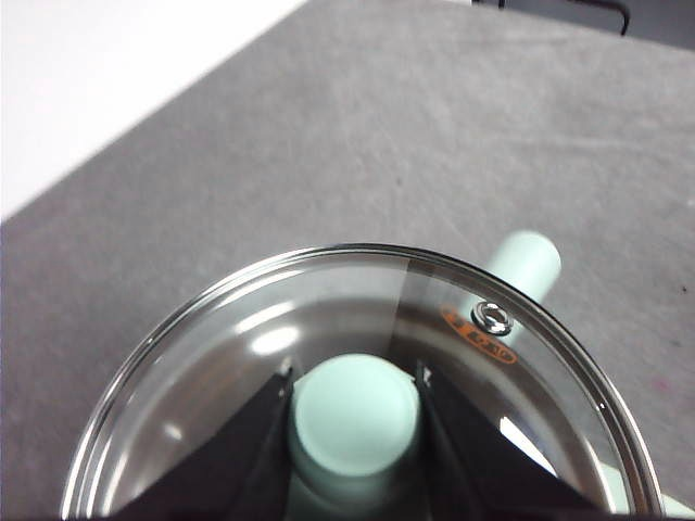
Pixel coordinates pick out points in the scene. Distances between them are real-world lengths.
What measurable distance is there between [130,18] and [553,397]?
50.7cm

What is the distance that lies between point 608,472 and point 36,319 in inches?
15.21

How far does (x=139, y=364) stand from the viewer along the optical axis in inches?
5.88

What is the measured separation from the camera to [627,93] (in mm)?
539

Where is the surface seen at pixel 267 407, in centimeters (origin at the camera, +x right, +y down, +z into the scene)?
(-1.7, 2.9, 9.8)

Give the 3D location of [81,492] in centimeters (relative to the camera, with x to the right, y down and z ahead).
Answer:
(-7.2, 6.1, 13.1)

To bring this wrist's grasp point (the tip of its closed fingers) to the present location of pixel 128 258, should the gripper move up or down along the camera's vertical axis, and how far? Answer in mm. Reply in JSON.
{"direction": "up", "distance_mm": 31}

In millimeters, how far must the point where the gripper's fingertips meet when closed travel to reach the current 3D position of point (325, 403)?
20

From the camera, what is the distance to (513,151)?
48.3cm

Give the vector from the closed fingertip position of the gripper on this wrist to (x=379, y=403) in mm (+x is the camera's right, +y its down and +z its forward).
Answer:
(4, 0, -19)

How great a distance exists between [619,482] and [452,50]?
57.1 cm

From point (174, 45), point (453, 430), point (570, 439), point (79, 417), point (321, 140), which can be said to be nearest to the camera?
point (453, 430)

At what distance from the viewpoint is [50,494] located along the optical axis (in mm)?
291

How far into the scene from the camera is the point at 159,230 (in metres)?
0.424

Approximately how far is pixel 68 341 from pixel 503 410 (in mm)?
325

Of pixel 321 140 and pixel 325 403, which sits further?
pixel 321 140

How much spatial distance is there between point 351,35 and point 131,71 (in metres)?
0.277

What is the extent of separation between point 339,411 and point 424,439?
0.018m

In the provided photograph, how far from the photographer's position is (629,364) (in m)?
0.336

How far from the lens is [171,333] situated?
0.156m

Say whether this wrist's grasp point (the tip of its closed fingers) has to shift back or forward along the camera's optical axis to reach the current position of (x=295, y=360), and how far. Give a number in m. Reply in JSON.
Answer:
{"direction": "forward", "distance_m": 0.042}

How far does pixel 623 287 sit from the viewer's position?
1.238 feet

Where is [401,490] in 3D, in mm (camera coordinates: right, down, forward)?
(9, 47, 101)

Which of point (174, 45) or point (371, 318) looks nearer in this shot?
point (371, 318)

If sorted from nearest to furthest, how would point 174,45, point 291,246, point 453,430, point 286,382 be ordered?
point 453,430, point 286,382, point 291,246, point 174,45

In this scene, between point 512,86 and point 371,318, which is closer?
point 371,318

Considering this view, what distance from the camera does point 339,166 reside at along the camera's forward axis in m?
0.474
